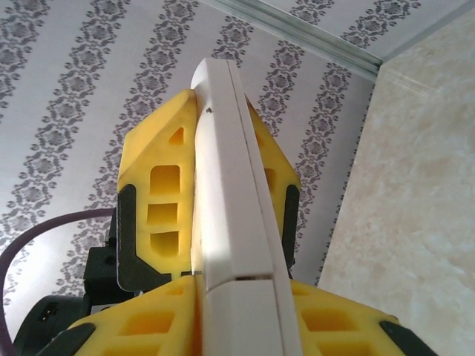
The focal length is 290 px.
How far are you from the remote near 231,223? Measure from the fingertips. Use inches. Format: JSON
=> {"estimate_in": 1.5}
